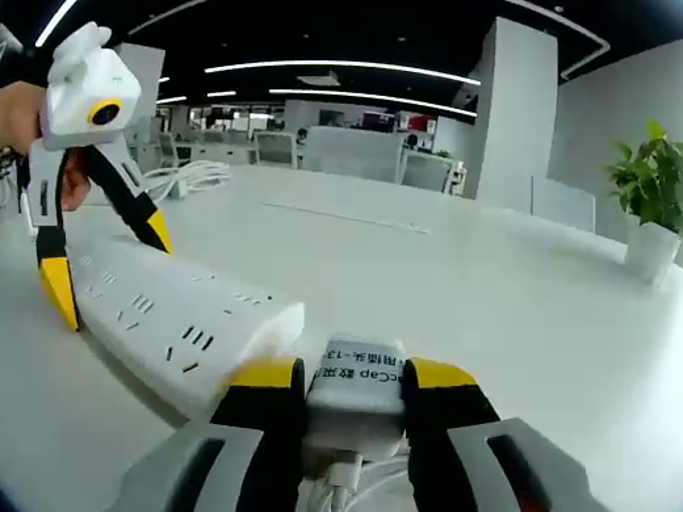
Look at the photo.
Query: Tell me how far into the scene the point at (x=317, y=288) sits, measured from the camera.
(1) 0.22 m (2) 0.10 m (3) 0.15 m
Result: 1
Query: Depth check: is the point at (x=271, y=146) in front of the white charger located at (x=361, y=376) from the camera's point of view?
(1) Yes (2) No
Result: 2
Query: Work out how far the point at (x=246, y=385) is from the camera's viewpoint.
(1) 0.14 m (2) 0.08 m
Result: 2
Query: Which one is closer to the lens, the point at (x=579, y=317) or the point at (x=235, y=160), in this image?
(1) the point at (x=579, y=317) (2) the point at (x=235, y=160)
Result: 1
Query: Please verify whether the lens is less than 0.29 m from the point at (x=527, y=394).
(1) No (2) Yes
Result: 2
